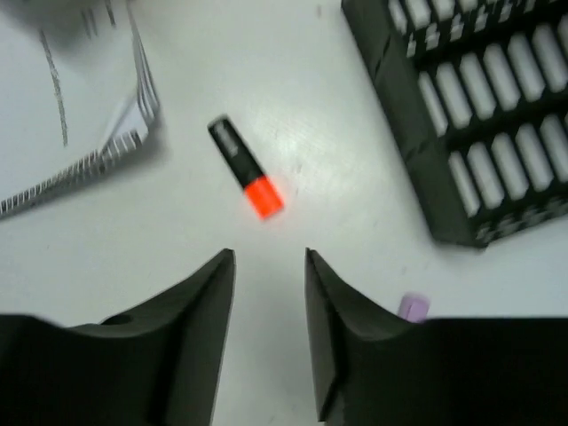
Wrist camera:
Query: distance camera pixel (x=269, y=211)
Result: ~32.9 cm
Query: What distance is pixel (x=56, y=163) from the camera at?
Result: ~33.8 cm
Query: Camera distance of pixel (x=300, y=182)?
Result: ~34.0 cm
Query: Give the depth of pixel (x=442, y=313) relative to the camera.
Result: ~32.8 cm
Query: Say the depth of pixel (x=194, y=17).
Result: ~34.9 cm
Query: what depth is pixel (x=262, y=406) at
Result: ~34.1 cm
